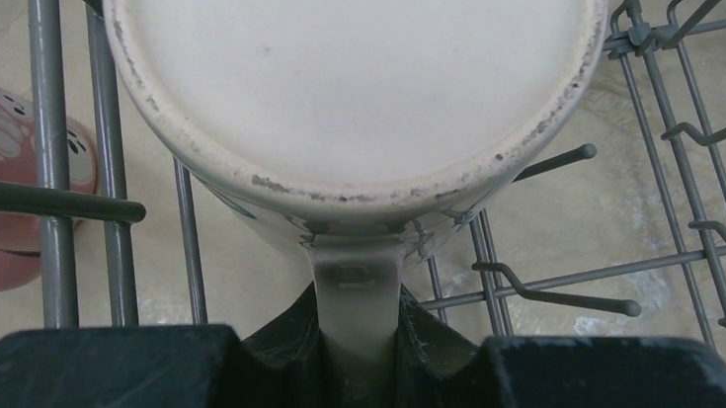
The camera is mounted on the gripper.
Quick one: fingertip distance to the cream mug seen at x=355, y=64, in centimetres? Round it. Roughly 10 cm.
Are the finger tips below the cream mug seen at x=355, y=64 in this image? Yes.
